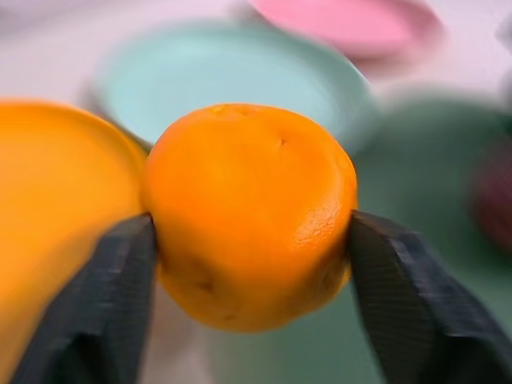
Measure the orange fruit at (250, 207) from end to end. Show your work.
Real size ≈ 6.7 cm
Opposite edges: (250, 105), (250, 331)
Size in the image = 331 − 105 = 226 px
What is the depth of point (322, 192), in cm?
9.4
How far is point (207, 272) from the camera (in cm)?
9.2
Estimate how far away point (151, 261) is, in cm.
9.2
